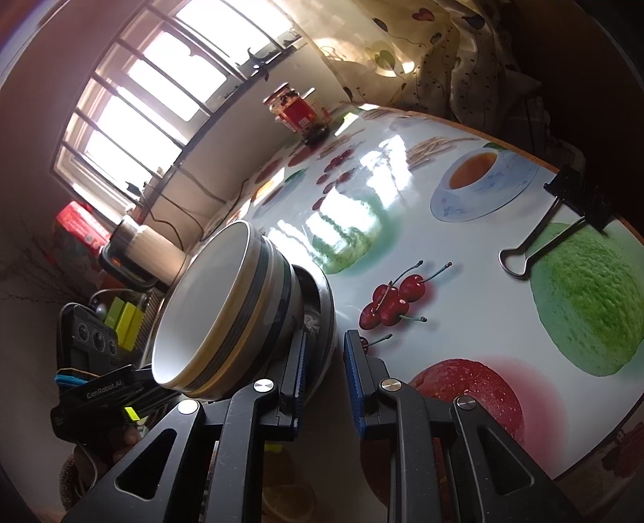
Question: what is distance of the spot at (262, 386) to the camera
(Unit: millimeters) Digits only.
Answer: 77

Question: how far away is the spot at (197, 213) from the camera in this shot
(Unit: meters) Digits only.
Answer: 0.76

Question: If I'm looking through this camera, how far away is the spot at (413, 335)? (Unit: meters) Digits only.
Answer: 0.13

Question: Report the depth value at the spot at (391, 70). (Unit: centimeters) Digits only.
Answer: 37

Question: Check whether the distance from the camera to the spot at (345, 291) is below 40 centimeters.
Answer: Yes

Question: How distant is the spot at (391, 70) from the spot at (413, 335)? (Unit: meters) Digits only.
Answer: 0.53

